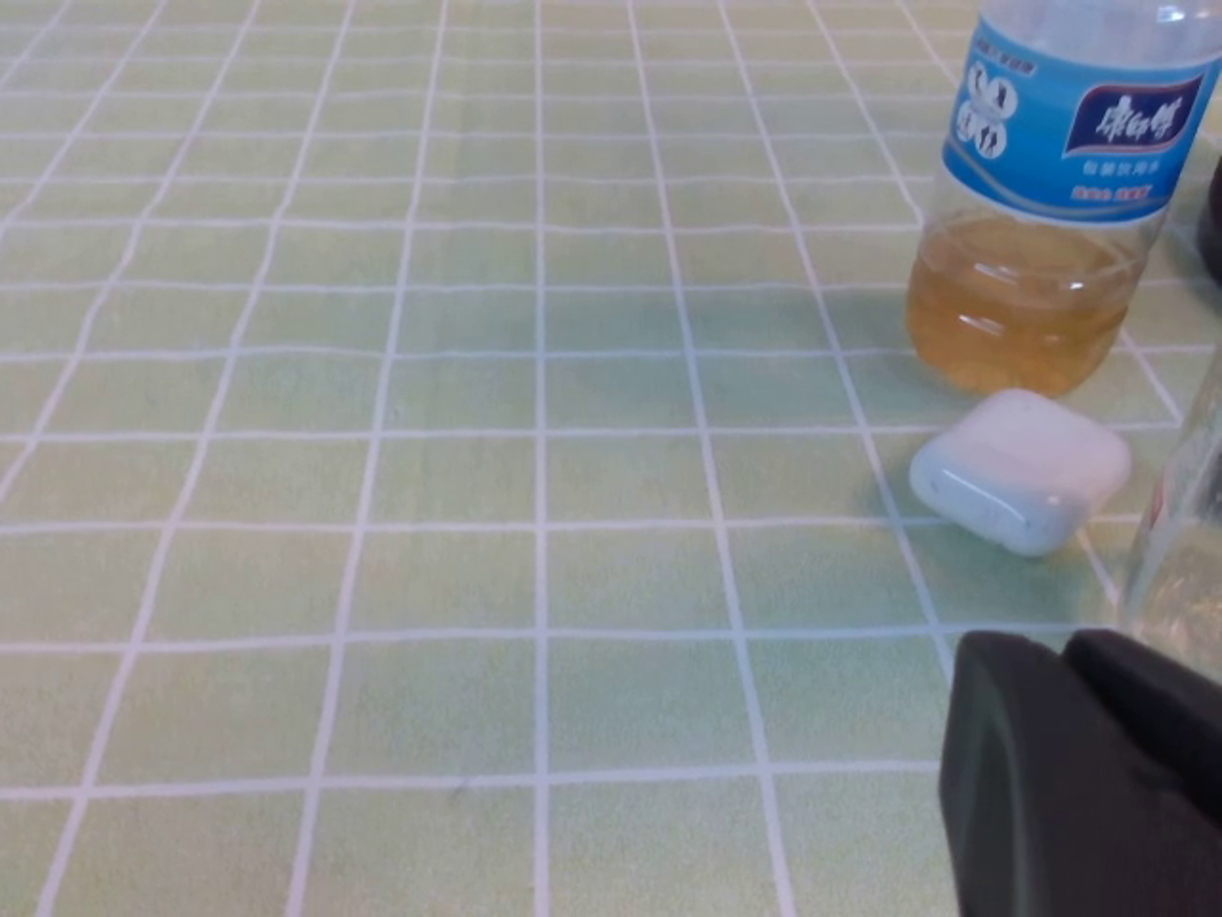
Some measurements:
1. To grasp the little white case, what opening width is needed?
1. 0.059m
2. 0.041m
2
